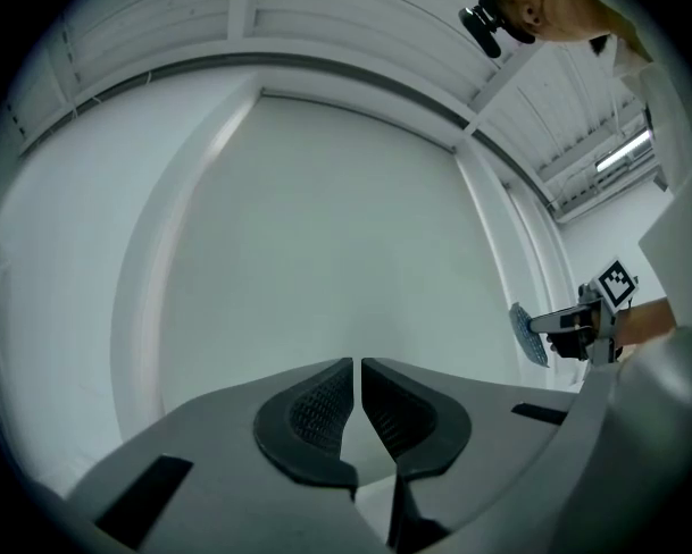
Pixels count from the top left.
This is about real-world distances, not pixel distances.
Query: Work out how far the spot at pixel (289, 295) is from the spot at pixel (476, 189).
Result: 1404 millimetres
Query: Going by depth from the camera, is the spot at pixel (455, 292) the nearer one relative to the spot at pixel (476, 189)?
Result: yes
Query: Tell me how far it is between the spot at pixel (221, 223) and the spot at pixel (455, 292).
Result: 877 millimetres
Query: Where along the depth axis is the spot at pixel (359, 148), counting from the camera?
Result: 744 millimetres
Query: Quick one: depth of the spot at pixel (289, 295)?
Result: 445 millimetres
